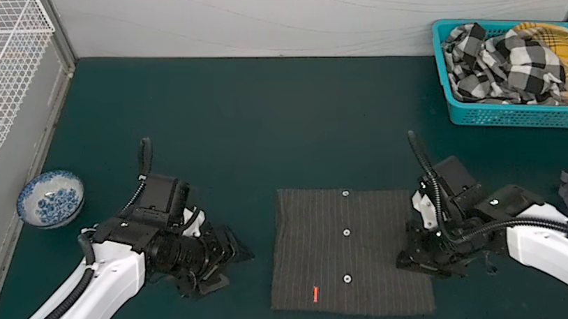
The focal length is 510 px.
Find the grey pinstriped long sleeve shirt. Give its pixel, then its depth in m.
(326, 262), 0.881 m
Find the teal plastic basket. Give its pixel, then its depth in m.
(462, 114), 1.072 m
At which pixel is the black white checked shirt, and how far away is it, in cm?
(513, 66), 105.1 cm
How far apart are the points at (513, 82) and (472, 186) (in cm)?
43.2
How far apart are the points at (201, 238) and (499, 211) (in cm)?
42.6
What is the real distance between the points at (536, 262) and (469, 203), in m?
0.123
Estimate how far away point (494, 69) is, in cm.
106.2
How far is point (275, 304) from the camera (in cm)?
83.8
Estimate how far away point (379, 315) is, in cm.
84.2
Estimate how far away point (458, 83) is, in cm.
111.2
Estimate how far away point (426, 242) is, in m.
0.753
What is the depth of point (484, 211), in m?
0.614
